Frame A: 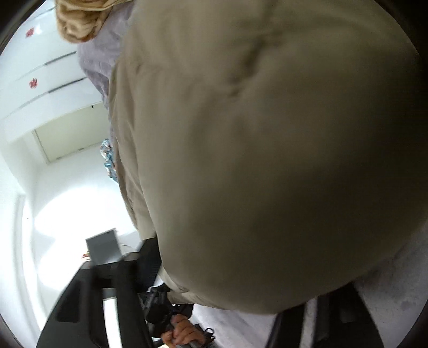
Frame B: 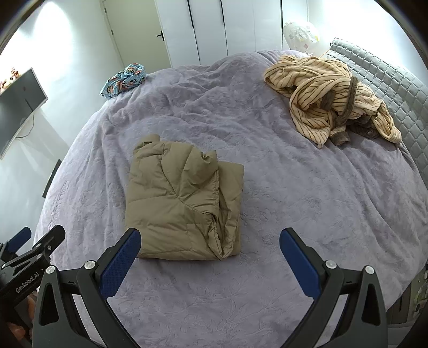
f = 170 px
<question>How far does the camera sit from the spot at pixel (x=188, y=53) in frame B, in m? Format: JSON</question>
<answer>{"value_m": 1.63}</answer>
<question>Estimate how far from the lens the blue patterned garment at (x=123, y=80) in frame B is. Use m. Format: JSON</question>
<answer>{"value_m": 0.95}</answer>
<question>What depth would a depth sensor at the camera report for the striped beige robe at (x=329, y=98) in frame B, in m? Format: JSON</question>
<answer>{"value_m": 0.43}</answer>
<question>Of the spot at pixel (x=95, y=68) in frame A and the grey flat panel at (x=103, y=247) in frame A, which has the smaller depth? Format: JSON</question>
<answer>{"value": "spot at pixel (x=95, y=68) in frame A"}</answer>
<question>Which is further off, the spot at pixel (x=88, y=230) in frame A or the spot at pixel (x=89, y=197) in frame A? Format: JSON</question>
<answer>{"value": "spot at pixel (x=89, y=197) in frame A"}</answer>
